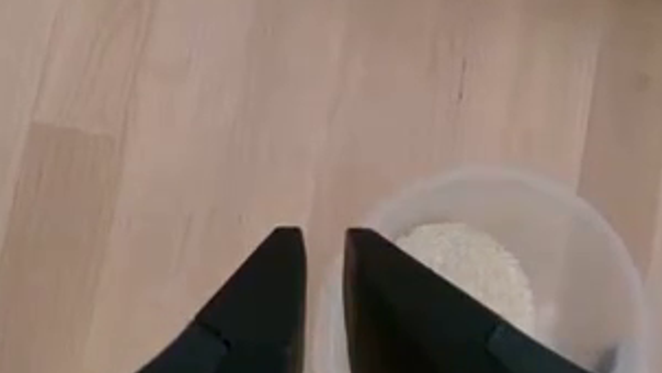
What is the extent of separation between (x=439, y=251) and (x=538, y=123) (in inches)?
3.59

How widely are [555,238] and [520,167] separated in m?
0.045

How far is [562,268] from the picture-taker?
36.4 centimetres

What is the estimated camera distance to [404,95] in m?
0.367

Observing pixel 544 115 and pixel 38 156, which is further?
pixel 544 115

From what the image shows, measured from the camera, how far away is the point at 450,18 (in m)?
0.374

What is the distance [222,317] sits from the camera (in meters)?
0.071

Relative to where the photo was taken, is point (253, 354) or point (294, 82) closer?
point (253, 354)

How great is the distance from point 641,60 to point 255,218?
231 millimetres

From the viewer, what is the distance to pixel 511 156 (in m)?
0.383

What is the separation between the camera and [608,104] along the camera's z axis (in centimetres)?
39.8

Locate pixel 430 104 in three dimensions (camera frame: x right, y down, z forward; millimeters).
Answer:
(50, -43, 371)

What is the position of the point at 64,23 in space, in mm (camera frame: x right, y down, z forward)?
(-127, -78, 322)

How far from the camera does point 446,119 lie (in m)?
0.373

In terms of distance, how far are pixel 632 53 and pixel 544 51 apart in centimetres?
5.3

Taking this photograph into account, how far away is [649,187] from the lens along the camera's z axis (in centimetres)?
40.4

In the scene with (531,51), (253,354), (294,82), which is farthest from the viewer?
(531,51)

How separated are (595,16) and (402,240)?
6.60 inches

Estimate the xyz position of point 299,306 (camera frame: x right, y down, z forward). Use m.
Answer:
(-0.004, 0.012, 0.075)

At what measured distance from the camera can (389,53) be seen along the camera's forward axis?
36.5 centimetres

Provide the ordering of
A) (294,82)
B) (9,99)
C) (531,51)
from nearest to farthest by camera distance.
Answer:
(9,99) < (294,82) < (531,51)

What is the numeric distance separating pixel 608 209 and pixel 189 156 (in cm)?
22.6
